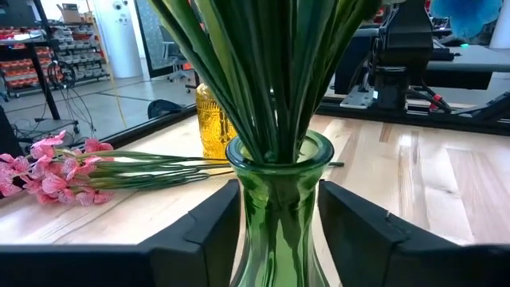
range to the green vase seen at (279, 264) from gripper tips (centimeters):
2.9
